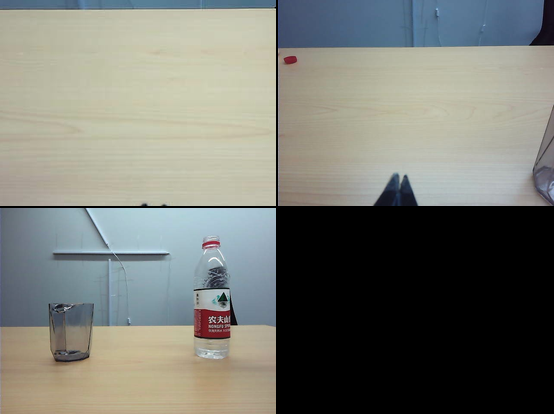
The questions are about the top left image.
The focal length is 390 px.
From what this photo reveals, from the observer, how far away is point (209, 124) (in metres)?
0.393

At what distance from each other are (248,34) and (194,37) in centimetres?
8.4

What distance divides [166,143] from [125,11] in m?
0.396

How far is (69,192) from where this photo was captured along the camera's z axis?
335 mm

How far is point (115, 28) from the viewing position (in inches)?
25.20

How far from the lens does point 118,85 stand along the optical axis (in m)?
0.478

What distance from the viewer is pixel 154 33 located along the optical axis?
0.611 m

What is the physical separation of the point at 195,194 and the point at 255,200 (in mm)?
47

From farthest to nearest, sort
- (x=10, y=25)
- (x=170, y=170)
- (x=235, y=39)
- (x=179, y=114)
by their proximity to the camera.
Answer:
(x=10, y=25), (x=235, y=39), (x=179, y=114), (x=170, y=170)

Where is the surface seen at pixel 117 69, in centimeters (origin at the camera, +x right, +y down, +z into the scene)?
(-2.7, -4.4, 51.4)

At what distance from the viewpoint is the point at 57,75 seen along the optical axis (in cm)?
51.3

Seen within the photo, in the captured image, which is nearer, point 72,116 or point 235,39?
point 72,116

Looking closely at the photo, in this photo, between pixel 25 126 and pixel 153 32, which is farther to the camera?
pixel 153 32

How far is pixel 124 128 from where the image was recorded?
1.317 ft

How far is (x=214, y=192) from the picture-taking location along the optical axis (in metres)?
0.314

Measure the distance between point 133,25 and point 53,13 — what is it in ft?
0.549

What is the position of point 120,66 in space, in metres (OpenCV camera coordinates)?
(-0.023, -0.048, 0.520)

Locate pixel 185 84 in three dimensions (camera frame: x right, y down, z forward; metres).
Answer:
(0.057, -0.023, 0.468)

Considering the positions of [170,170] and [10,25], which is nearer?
[170,170]

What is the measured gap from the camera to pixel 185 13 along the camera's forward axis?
0.679m

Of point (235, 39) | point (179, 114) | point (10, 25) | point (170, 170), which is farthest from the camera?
point (10, 25)

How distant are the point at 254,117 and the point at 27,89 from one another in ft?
0.884

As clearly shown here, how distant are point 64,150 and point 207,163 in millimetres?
135
